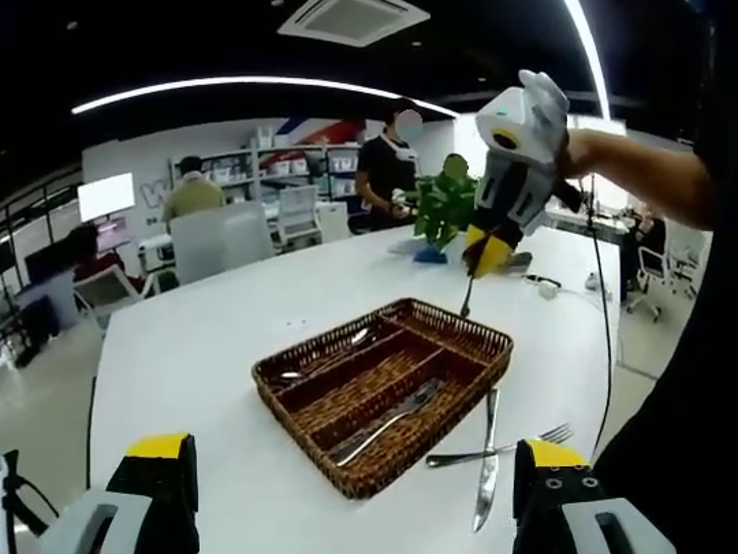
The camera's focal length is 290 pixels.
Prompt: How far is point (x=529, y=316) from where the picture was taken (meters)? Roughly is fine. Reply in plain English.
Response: The estimated depth of point (x=529, y=316) from the camera is 0.60 m.

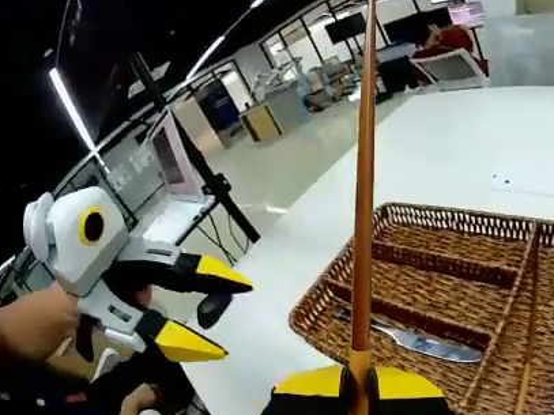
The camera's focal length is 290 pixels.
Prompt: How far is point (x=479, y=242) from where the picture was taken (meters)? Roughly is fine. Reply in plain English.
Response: The estimated depth of point (x=479, y=242) from the camera is 0.33 m.

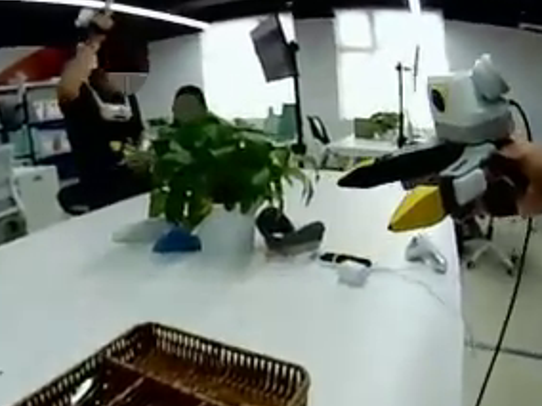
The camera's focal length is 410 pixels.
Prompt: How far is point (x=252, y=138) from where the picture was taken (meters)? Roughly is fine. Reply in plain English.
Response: The estimated depth of point (x=252, y=138) from the camera is 0.80 m.

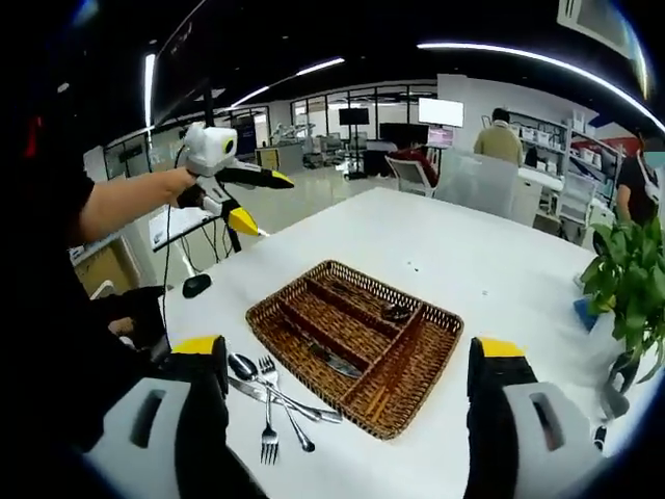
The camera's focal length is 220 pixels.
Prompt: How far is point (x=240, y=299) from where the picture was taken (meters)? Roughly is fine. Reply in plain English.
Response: The estimated depth of point (x=240, y=299) from the camera is 0.50 m.

